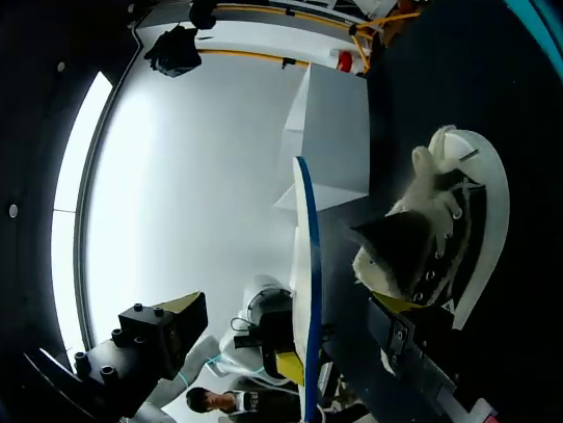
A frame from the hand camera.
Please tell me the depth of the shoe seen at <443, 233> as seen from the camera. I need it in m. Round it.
0.13 meters
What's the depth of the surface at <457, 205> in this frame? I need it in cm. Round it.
13 centimeters
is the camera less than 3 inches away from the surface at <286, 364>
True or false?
False
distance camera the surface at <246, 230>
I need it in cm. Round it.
157 centimeters
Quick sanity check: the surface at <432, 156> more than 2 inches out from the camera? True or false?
True
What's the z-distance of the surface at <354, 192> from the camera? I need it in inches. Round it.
15 inches
